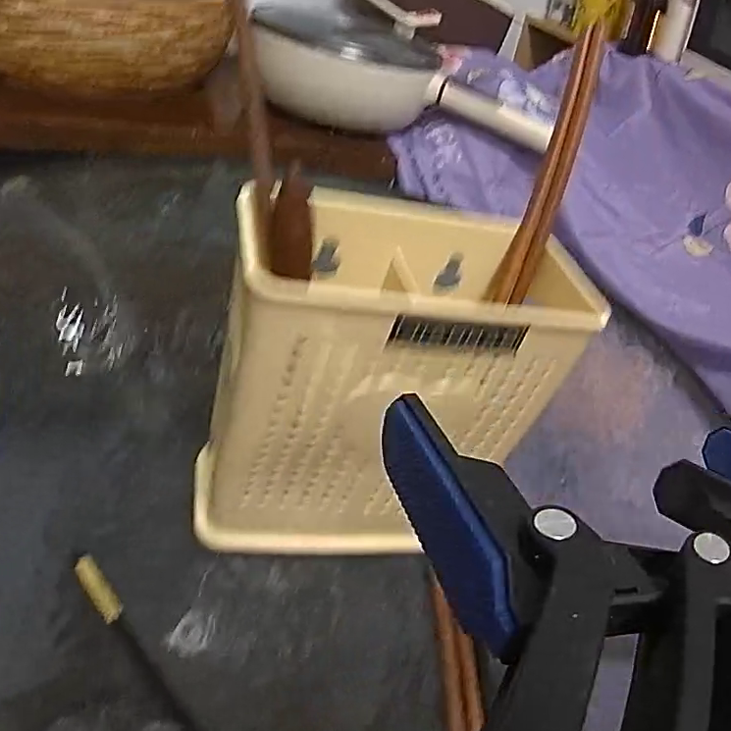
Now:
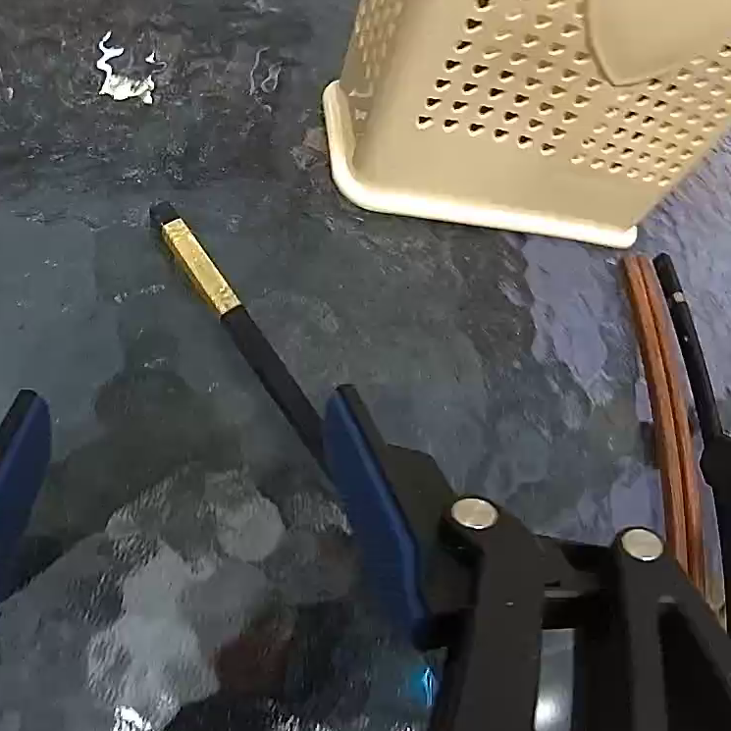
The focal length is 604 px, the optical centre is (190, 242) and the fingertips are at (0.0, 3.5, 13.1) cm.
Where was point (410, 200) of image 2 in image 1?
[248, 538]
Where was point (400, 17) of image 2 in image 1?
[222, 436]
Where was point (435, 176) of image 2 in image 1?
[262, 523]
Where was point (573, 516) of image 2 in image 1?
out of view
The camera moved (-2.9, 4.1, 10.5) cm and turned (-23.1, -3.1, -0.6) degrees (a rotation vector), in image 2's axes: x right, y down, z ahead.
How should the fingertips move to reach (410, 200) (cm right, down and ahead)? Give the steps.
In image 1: (248, 538)
Lens distortion: large, but it has little effect on this depth
Without the rotation = (248, 538) rotated by (23.1, 3.1, 0.6) degrees = (272, 275)
Shift in x = 272 - 410 = -138 px
Pixels from centre = 272 - 190 = 82 px
Depth = (focal length * move right - pixels from centre * move ahead) / shift = (604 * (-2.9) - 82 * 10.5) / (-138) = (-1751.6 - 861) / (-138) = -2612.6 / (-138) = 18.9 cm
Right of the camera ≈ 7.2 cm
Down from the camera ≈ -1.4 cm
Offset = (right, down, depth) - fingertips = (7.2, -1.4, 18.9) - (0.0, 3.5, 13.1) = (7.2, -4.9, 5.8) cm
If I closed now, would that point be between the fingertips? no
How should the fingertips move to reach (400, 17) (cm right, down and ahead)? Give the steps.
In image 1: (222, 436)
Lens distortion: too large to triangulate
Depth ≈ 14.4 cm
Right of the camera ≈ 5.5 cm
Down from the camera ≈ -5.9 cm
Offset = (right, down, depth) - fingertips = (5.5, -5.9, 14.4) - (0.0, 3.5, 13.1) = (5.5, -9.4, 1.3) cm
If I closed now, would that point be between the fingertips? no
